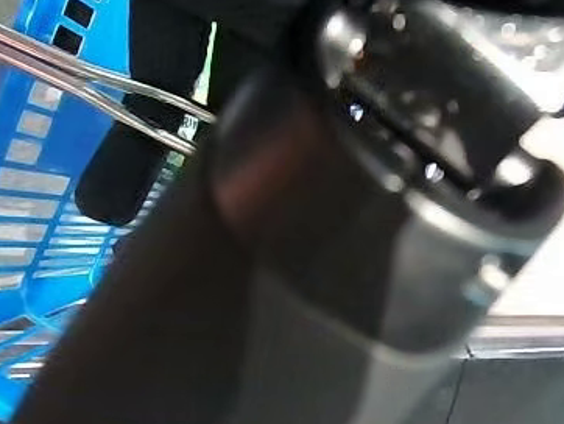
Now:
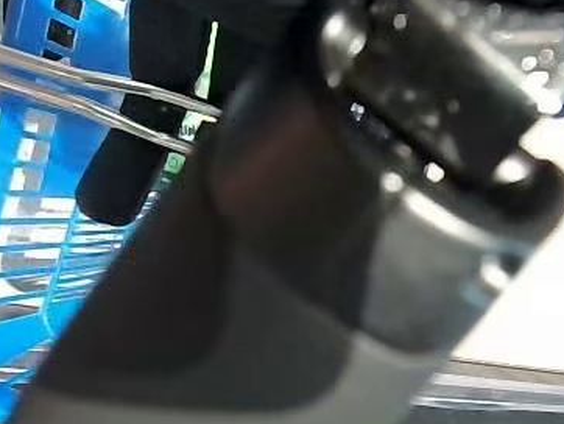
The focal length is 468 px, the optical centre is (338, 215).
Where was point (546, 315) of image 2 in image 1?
out of view
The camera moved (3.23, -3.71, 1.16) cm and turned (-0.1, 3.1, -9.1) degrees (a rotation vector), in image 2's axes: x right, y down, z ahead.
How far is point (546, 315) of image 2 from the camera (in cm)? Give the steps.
In image 1: out of view, so can't triangulate
Depth ~ 94.6 cm
